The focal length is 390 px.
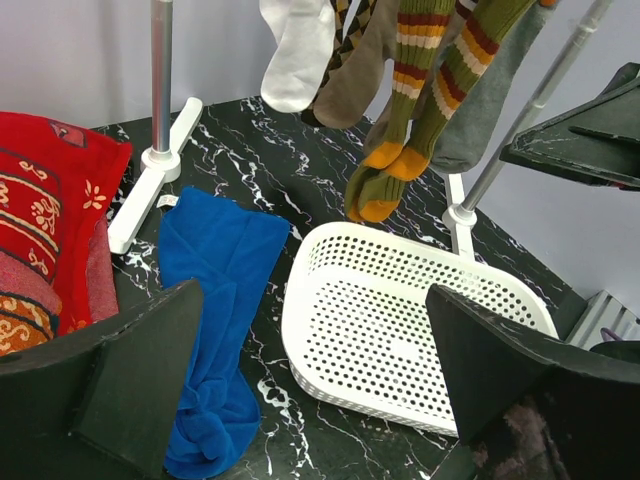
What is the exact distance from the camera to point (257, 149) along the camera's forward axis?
0.718 meters

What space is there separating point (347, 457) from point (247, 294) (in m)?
0.223

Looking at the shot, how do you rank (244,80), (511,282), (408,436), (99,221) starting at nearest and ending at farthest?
(408,436) < (99,221) < (511,282) < (244,80)

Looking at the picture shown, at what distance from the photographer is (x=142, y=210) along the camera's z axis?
532 mm

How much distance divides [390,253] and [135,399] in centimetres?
47.7

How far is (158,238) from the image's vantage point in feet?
1.704

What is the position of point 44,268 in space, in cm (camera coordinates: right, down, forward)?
(-26.4, 2.4, 36.8)

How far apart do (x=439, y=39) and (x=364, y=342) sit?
1.184 ft

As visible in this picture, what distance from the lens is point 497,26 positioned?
315 mm

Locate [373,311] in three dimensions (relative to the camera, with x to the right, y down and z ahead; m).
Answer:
(0.074, 0.096, 0.552)

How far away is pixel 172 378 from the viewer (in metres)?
0.123

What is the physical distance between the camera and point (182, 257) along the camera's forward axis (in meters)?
0.512

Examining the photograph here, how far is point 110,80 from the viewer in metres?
0.598

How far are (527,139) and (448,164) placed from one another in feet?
0.851

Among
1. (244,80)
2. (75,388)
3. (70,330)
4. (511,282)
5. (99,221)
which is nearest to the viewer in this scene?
(75,388)

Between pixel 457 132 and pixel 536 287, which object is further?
pixel 536 287

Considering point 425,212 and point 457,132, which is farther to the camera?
point 425,212

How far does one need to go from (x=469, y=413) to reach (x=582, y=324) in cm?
68.9

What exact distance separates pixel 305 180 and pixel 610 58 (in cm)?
51.6

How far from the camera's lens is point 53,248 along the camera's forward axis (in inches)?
15.47

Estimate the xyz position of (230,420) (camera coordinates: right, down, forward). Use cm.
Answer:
(-9.3, 18.1, 39.7)

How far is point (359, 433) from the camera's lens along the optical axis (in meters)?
0.444

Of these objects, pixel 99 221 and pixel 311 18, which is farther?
pixel 99 221
